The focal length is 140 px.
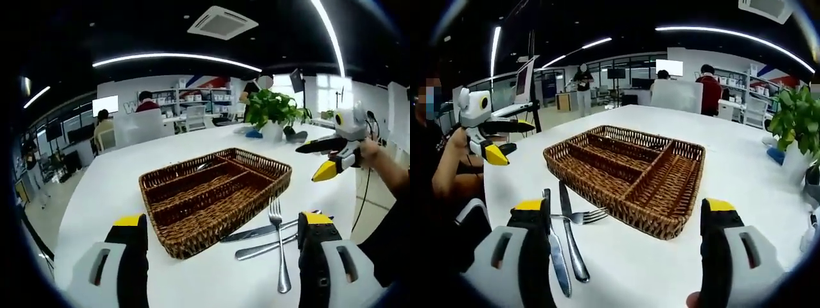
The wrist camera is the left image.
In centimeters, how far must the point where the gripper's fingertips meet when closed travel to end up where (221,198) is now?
17.6

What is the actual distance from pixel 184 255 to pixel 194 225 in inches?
2.84

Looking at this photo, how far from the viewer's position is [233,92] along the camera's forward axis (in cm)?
514.4

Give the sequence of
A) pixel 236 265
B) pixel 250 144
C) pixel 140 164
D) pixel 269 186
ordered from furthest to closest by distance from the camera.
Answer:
pixel 250 144, pixel 140 164, pixel 269 186, pixel 236 265

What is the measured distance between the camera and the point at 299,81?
1.476m

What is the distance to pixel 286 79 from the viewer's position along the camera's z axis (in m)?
3.712

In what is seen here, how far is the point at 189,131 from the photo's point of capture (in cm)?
262.1

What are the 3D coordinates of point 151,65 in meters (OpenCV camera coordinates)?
(-2.217, -3.064, 3.333)

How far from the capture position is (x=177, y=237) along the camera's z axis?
0.202 m

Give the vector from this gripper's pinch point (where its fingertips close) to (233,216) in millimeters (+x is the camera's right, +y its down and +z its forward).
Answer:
(26, 43, 77)

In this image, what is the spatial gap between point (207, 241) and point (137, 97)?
4.769 meters

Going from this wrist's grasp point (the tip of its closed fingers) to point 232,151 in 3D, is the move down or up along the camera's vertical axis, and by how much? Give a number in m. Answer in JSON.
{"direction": "up", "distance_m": 0.073}

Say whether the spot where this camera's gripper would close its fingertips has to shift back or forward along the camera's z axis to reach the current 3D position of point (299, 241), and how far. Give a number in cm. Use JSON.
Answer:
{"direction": "back", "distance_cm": 4.7}

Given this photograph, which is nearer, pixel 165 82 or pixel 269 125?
pixel 269 125

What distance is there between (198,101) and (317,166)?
4.455 m

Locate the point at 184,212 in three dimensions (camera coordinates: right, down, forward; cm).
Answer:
(-6.6, 10.5, 24.4)

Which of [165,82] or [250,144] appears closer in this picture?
[250,144]

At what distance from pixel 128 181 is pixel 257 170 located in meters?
0.437

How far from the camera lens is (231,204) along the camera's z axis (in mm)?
282

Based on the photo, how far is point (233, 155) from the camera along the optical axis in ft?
1.645

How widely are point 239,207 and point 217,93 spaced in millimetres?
5242

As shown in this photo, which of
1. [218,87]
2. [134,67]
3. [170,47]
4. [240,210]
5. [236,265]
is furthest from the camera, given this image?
[218,87]

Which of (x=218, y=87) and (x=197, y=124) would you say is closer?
(x=197, y=124)

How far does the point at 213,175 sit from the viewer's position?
37.6 cm

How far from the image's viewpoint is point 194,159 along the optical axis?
418 mm

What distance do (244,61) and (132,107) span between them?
397.1 cm

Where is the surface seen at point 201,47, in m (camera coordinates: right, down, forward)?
(-0.450, -3.001, 2.748)
